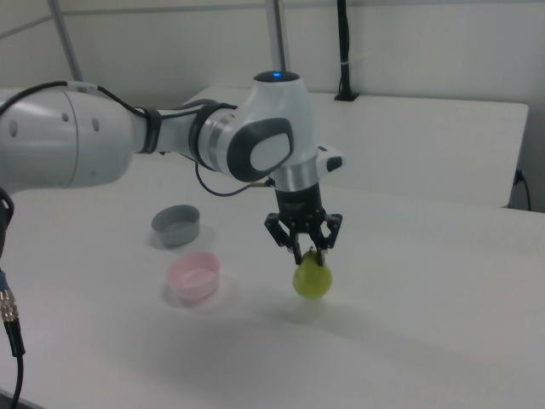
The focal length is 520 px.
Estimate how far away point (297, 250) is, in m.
0.94
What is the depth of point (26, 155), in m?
0.52
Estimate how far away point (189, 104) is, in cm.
79.8
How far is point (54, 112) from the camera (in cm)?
53.5
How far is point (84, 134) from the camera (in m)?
0.55
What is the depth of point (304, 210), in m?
0.84
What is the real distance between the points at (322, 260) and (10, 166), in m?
0.56
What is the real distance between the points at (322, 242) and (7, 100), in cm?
55.4
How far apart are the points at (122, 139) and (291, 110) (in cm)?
26.5
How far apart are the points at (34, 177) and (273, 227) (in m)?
0.46
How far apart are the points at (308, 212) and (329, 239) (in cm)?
7.5
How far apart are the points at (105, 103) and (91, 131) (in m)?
0.05
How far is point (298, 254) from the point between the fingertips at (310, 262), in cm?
2.7
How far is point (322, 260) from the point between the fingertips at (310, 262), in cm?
2.8
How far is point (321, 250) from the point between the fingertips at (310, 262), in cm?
5.0
